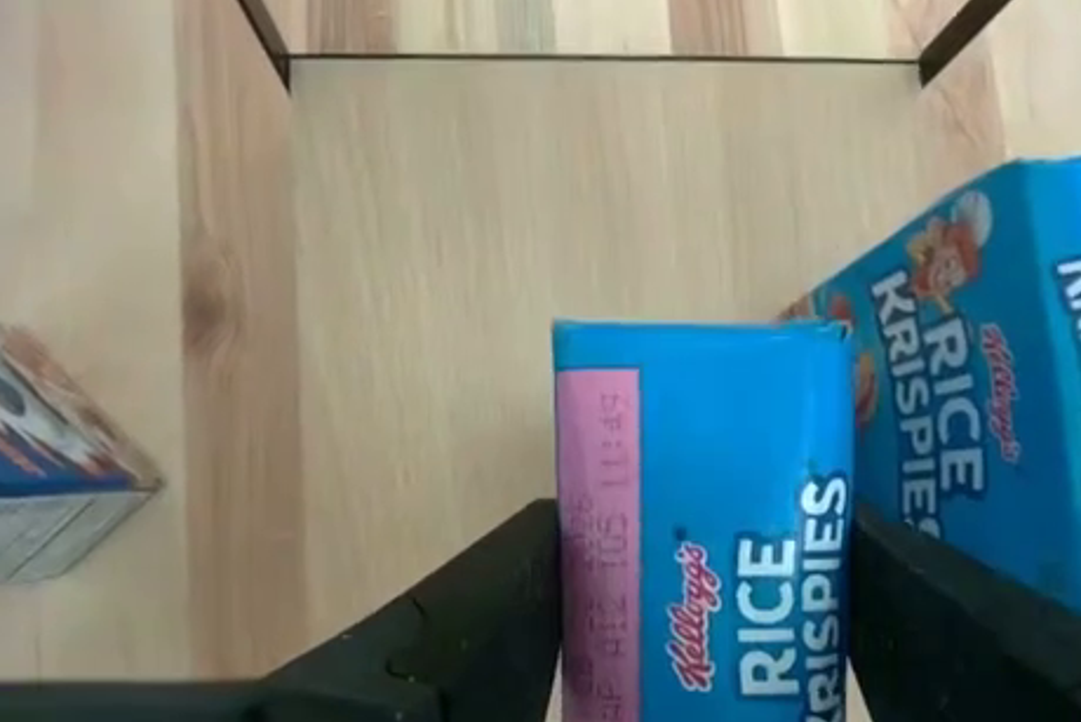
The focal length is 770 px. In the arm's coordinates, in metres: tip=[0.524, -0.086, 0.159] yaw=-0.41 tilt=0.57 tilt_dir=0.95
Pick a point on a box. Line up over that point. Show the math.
Box: at (5, 471)
Spot straight below the gripper: (698, 533)
Error right in the picture ≈ -0.144 m
Error up in the picture ≈ 0.015 m
Picture right, in the arm's axes = (cos(yaw), sin(yaw)) = (cos(-0.41), sin(-0.41)) = (0.917, -0.399)
Picture up, in the arm's axes = (-sin(yaw), cos(yaw)) = (0.399, 0.917)
Move = error right × picture right + error up × picture up = -0.144 × (0.917, -0.399) + 0.015 × (0.399, 0.917) = (-0.126, 0.071) m
Goal = tip + move = (0.524, -0.086) + (-0.126, 0.071) = (0.398, -0.015) m
Length of the move = √((-0.126)² + 0.071²) = 0.145 m
Lined up before the move (within 0.02 m)? 0.145 ≥ 0.02, so no
